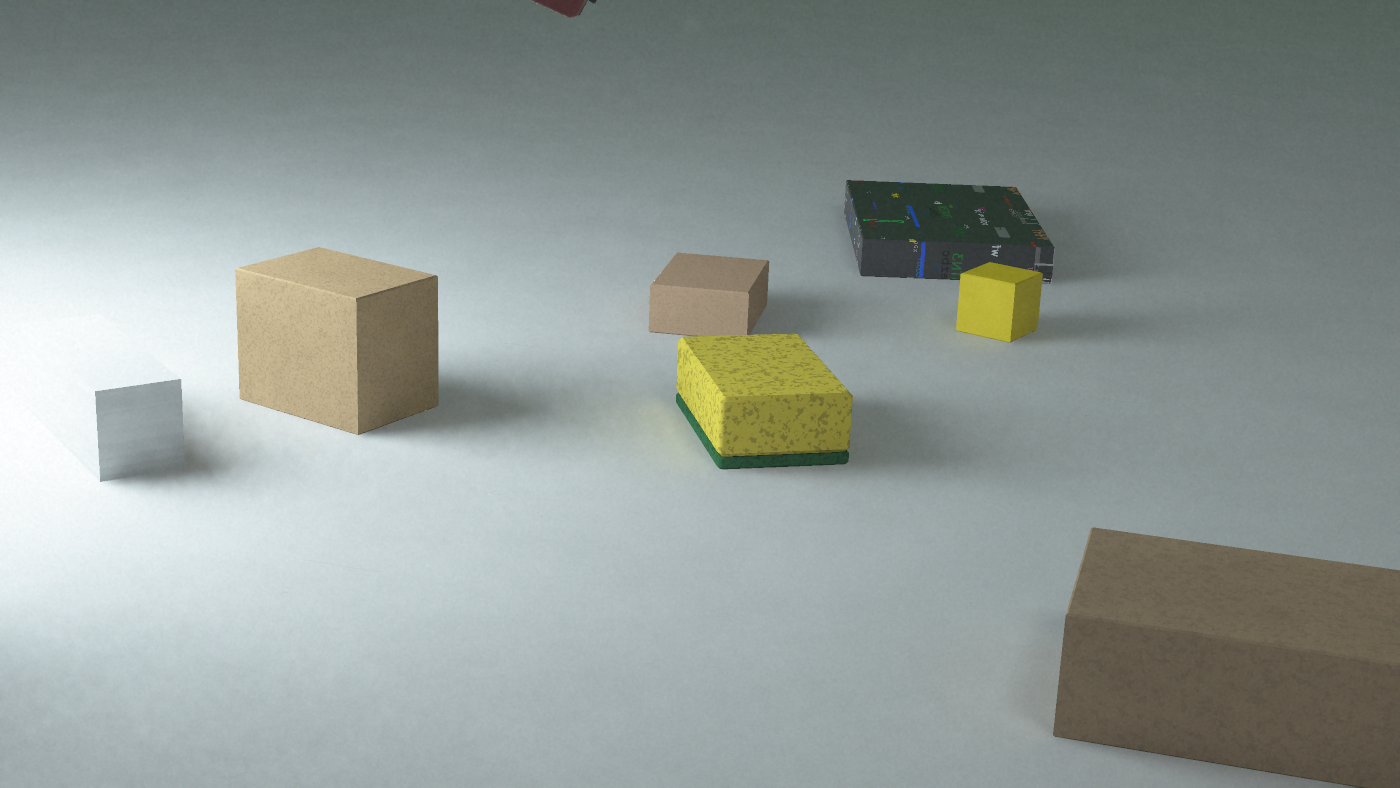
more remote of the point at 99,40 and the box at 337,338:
the point at 99,40
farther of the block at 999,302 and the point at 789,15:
the point at 789,15
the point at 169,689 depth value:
28 inches
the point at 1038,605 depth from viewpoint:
32 inches
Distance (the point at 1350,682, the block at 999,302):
20 inches
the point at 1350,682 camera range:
27 inches
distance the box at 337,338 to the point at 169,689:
11 inches
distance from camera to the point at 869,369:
43 inches
